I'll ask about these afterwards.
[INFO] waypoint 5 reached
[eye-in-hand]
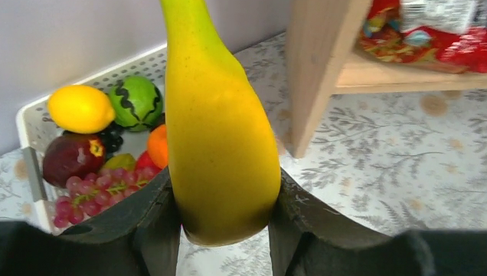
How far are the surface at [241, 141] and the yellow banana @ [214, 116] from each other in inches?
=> 0.4 inches
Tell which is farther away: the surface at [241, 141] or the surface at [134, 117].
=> the surface at [134, 117]
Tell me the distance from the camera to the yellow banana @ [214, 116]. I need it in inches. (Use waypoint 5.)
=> 3.4 inches
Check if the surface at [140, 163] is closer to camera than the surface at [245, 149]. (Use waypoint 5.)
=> nope
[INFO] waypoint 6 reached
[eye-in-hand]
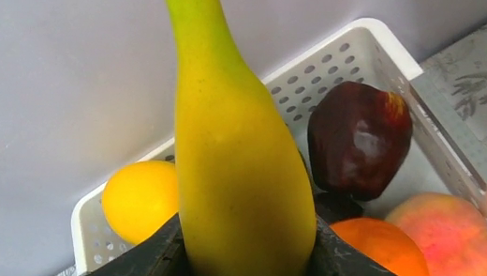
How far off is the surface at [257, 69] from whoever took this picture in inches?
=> 11.7 inches
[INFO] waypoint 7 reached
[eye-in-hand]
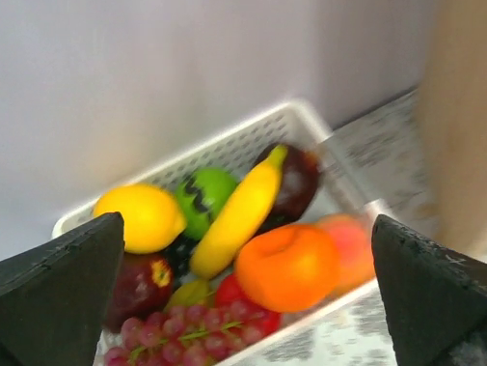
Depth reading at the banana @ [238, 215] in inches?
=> 14.3 inches
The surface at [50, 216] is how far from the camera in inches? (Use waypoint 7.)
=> 16.8 inches
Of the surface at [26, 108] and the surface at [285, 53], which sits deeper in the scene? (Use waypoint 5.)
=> the surface at [285, 53]
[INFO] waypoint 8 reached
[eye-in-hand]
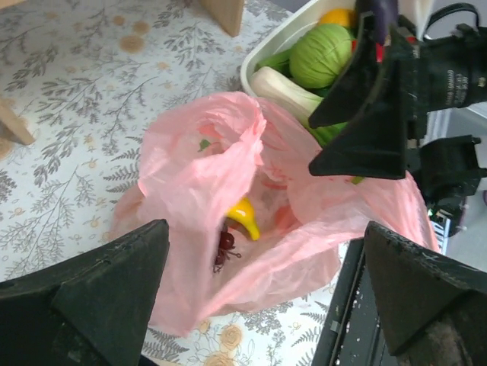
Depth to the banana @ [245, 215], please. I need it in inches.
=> 17.4 inches
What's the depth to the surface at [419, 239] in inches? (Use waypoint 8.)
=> 10.3 inches
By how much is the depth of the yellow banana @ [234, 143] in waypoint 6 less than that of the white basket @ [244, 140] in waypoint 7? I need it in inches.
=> 14.5 inches
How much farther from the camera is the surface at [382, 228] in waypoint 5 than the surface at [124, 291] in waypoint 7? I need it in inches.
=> 3.5 inches
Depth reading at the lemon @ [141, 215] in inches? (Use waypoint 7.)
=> 15.0 inches
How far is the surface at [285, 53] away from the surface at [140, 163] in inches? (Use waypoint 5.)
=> 11.8 inches
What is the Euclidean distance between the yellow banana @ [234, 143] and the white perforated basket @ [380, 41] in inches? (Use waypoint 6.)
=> 8.8 inches
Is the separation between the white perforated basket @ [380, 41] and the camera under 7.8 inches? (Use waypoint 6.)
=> nope
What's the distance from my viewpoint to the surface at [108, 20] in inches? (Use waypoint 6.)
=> 8.8 inches
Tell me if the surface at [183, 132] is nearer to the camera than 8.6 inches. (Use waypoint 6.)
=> yep
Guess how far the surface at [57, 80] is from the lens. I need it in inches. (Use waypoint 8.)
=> 20.9 inches
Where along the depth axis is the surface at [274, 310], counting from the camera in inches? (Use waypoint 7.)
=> 13.1 inches
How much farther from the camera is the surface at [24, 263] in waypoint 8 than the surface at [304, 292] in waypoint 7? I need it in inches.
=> 4.3 inches
